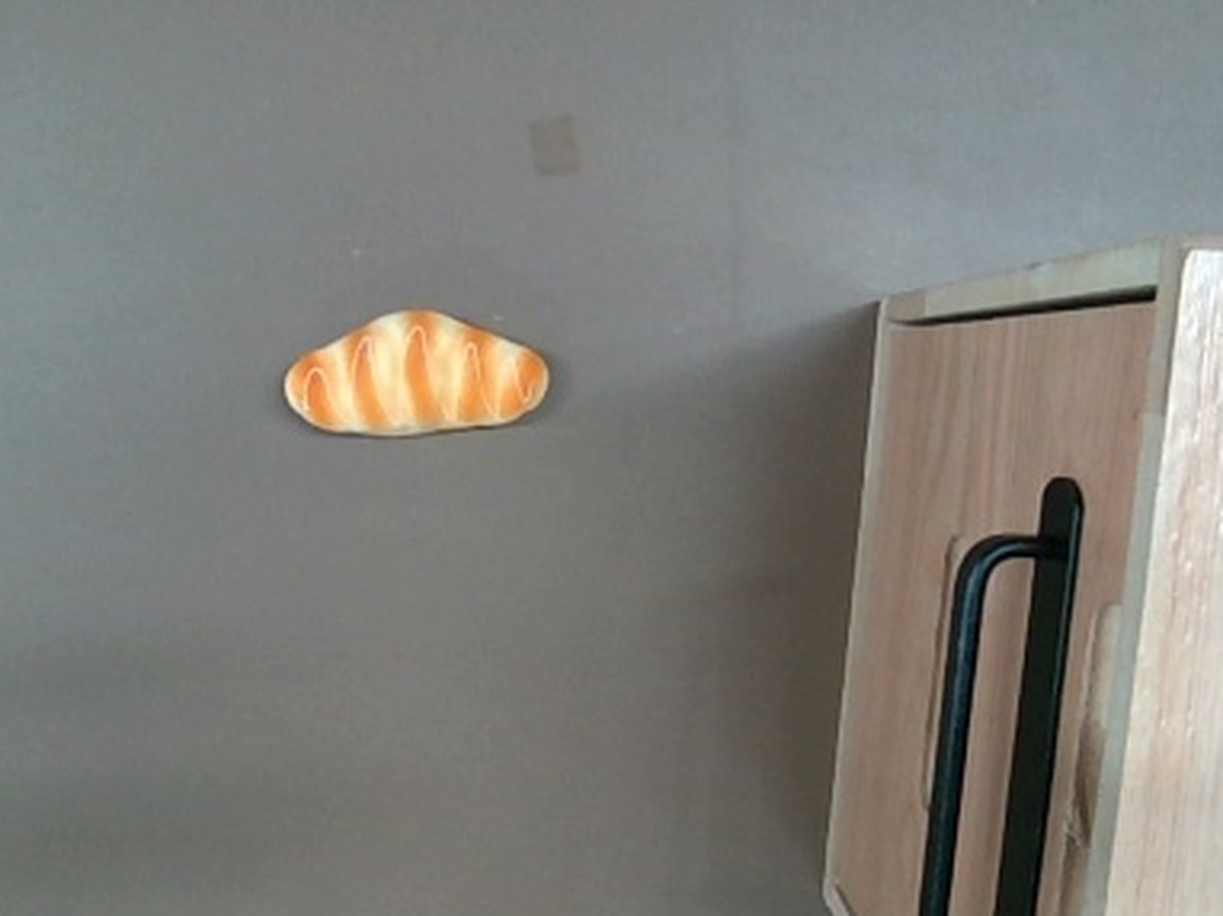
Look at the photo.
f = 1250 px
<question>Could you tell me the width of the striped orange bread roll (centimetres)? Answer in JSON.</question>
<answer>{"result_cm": 6.2}</answer>
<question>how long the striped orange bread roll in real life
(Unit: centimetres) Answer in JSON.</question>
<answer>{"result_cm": 13.2}</answer>
